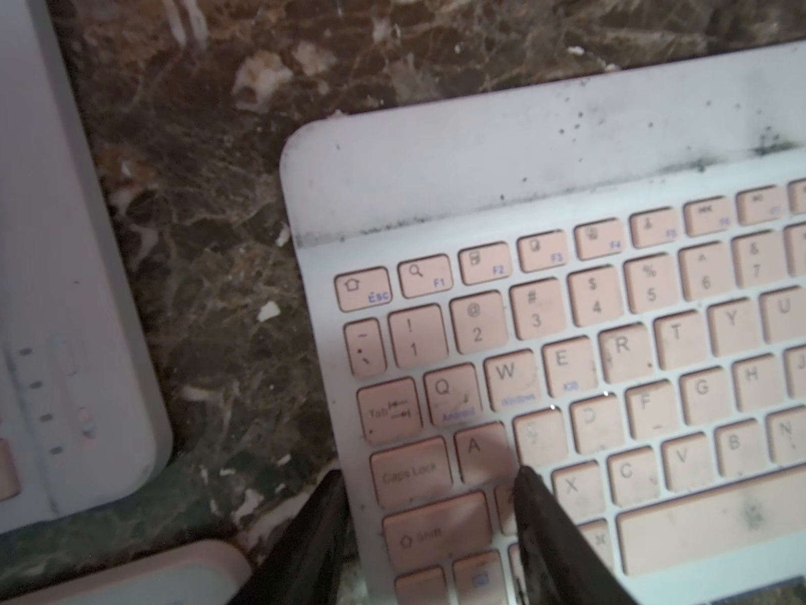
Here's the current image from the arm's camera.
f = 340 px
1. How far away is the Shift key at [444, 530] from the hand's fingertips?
10 mm
